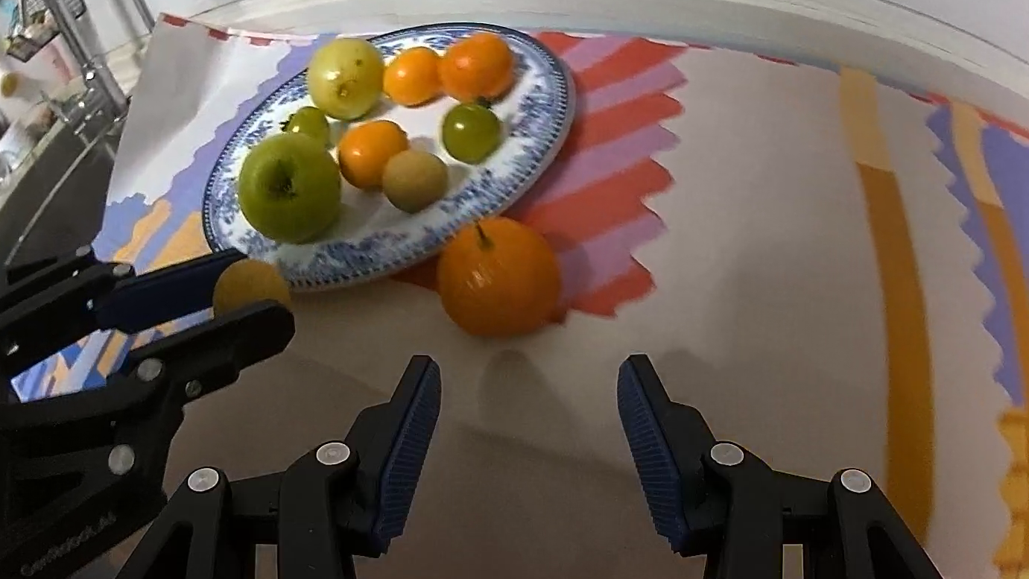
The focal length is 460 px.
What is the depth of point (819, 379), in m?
0.130
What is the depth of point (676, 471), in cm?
7.2
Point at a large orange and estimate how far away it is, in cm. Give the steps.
Location: (498, 276)
Opposite edges: (436, 286), (560, 268)
Size in pixels = √((560 − 436)² + (286 − 268)²) = 125 px
True size ≈ 4.1 cm
Distance = focal length × true size ÷ size in pixels = 460 × 4.1 ÷ 125 = 15.1 cm
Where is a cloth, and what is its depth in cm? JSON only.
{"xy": [784, 207], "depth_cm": 17.7}
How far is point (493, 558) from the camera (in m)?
0.112
